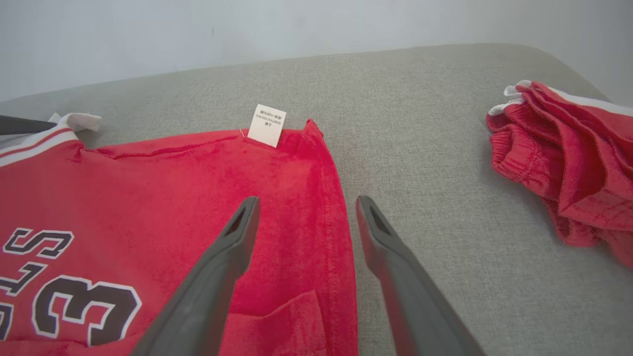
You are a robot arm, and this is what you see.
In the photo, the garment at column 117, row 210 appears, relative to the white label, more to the left.
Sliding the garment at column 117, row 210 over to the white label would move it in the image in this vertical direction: up.
